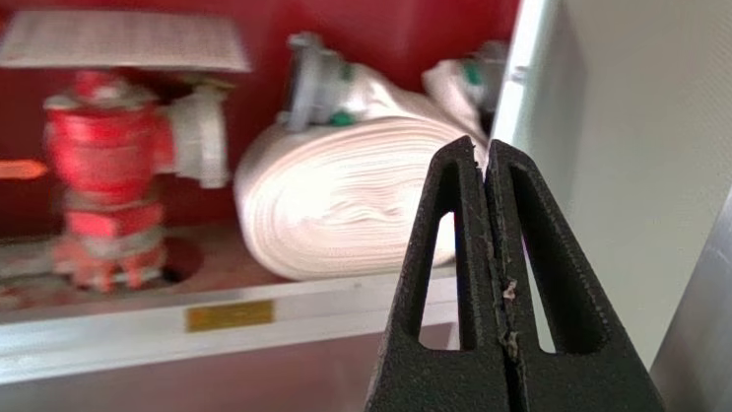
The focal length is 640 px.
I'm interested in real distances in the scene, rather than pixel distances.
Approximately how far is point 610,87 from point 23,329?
23.42 inches

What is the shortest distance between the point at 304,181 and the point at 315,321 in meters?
0.170

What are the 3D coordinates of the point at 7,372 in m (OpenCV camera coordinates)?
(-0.356, 0.165, 0.682)

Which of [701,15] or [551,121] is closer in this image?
[701,15]

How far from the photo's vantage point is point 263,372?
0.786 metres

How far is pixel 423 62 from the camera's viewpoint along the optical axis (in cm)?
79.2

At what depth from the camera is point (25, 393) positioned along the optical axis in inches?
27.68

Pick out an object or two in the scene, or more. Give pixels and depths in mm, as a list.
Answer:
- inspection card (118, 39): 589 mm
- red valve (103, 158): 630 mm

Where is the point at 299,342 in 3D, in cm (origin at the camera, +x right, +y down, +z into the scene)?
(-7.7, 15.9, 77.4)

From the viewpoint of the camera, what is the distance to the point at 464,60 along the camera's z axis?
76.0 cm

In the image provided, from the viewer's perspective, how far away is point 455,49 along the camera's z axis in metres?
0.796

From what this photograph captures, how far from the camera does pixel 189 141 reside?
0.660m

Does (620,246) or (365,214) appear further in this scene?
(365,214)

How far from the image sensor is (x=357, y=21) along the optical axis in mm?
743

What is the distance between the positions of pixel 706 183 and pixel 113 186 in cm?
53.2

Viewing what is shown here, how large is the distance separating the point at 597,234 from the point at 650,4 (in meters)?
0.199

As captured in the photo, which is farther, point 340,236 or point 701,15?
point 340,236

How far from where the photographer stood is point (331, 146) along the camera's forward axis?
27.60 inches
